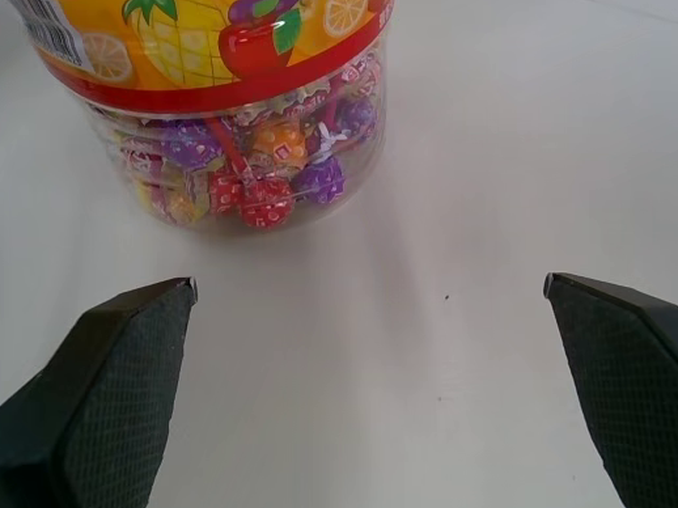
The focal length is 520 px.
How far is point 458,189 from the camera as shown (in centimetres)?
23.2

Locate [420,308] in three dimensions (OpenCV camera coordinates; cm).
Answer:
(3.1, 2.1, 20.0)

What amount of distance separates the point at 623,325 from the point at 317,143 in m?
0.14

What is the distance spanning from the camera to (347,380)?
18.5 centimetres

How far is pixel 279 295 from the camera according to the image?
0.680 feet

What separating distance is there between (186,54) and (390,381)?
4.93 inches

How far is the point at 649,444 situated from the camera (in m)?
0.07

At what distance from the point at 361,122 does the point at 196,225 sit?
0.08 metres

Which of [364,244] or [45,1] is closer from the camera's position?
[45,1]

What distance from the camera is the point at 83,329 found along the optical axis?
72 mm

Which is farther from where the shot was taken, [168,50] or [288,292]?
[288,292]

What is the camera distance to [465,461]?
165 mm

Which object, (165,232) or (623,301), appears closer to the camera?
(623,301)

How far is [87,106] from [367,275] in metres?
0.12

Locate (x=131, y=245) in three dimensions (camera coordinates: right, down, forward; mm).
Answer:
(-90, -4, 223)

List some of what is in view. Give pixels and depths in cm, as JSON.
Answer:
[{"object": "jar", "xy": [214, 85], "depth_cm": 15.5}]

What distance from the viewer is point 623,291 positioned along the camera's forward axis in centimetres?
8.3

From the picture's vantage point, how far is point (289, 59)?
15.7cm
